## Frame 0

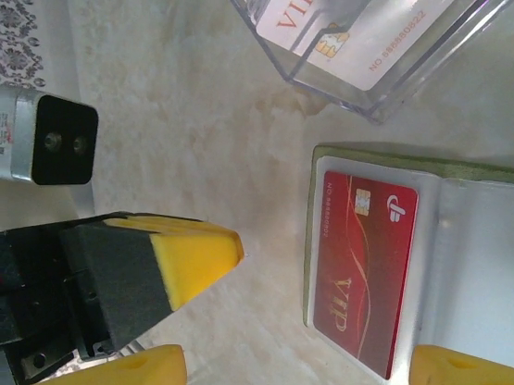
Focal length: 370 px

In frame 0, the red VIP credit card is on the right.
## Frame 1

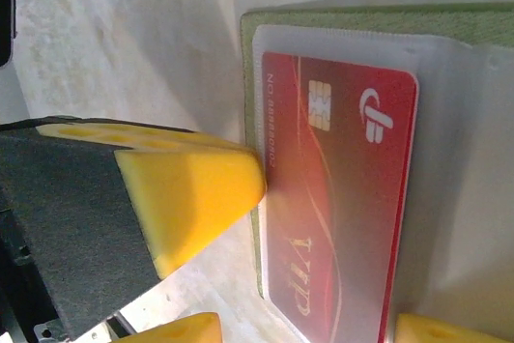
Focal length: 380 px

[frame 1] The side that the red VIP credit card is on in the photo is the right.
